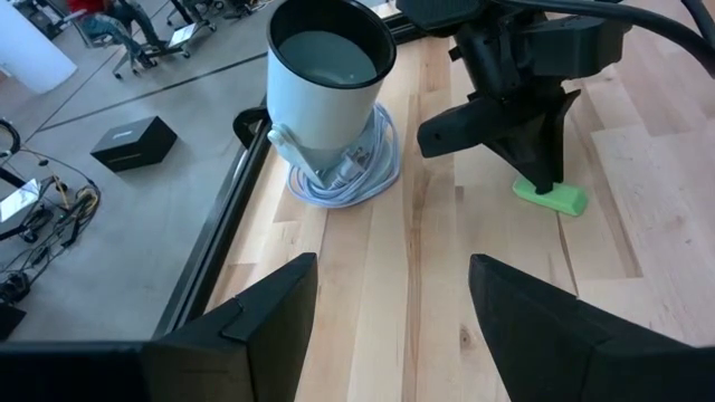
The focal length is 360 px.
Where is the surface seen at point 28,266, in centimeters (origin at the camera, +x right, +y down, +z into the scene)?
(-221.3, 41.2, 238.5)

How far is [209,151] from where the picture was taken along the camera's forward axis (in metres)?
2.458

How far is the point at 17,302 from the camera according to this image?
2210mm

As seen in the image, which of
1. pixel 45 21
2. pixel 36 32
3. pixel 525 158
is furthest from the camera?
pixel 45 21

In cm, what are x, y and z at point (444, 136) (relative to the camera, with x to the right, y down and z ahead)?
(6.2, -5.0, 26.9)

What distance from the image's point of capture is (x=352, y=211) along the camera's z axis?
0.407 metres

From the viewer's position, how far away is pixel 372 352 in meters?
0.301

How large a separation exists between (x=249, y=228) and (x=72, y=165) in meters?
3.525

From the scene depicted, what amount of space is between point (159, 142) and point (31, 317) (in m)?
1.297

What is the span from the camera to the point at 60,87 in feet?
14.777

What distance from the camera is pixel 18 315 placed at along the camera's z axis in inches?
81.42

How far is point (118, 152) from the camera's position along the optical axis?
8.455 feet

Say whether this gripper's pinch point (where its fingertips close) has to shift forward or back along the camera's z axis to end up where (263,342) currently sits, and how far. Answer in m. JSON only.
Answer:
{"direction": "back", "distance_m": 0.044}

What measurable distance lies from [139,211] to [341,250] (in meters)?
2.392

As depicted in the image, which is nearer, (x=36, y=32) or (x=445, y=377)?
(x=445, y=377)

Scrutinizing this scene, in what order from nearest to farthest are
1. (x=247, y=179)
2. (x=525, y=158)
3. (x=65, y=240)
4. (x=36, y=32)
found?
(x=525, y=158) < (x=247, y=179) < (x=65, y=240) < (x=36, y=32)

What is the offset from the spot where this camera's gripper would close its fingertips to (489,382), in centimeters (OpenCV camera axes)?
(8.2, 10.7, 14.6)

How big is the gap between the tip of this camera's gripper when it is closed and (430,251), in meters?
0.236

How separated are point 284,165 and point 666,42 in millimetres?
465

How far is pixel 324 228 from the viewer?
0.407m

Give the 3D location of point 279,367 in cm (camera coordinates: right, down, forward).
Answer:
(-1.7, 3.4, 7.4)

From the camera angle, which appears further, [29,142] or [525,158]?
[29,142]

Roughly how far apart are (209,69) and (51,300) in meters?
2.247

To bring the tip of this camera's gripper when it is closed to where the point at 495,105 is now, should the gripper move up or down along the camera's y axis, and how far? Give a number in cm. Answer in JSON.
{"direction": "up", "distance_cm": 9.1}

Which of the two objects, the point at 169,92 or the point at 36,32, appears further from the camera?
the point at 36,32

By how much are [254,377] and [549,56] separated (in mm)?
267

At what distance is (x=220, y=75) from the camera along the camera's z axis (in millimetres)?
3181
